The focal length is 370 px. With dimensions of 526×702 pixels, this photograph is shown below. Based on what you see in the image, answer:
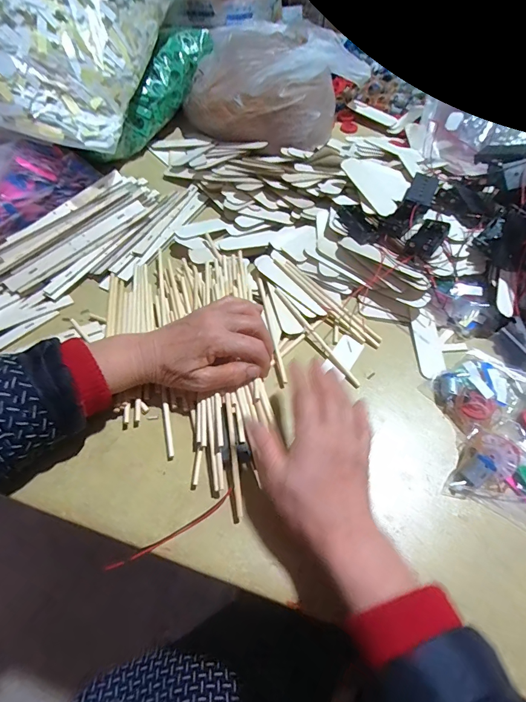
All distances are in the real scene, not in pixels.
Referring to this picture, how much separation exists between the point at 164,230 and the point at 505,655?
55.3 cm

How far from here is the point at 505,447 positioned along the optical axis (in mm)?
342

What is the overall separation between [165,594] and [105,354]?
0.761m

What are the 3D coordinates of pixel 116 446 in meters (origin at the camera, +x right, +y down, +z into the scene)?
(-0.142, 0.093, 0.354)

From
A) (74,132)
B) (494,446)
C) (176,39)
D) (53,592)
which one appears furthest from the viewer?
(53,592)

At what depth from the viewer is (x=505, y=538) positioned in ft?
1.033

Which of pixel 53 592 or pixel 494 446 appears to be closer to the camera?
pixel 494 446

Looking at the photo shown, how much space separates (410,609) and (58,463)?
12.14 inches

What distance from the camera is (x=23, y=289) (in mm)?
438

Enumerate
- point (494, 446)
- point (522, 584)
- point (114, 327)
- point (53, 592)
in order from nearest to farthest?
point (522, 584) → point (494, 446) → point (114, 327) → point (53, 592)

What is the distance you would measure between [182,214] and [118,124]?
136 mm

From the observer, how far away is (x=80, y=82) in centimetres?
46.6

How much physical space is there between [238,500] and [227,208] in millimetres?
386

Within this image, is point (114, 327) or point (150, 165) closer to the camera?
point (114, 327)

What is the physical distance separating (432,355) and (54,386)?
1.242 feet

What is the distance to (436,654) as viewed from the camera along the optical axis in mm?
205

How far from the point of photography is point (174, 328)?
0.360 m

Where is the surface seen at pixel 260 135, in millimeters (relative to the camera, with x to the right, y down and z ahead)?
(-4, -347, 589)

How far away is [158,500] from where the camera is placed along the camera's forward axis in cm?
32.6

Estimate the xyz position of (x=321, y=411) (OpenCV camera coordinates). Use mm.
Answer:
(49, 51, 306)

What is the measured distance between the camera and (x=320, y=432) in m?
0.294

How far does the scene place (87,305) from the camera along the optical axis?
442 mm

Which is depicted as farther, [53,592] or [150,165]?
[53,592]
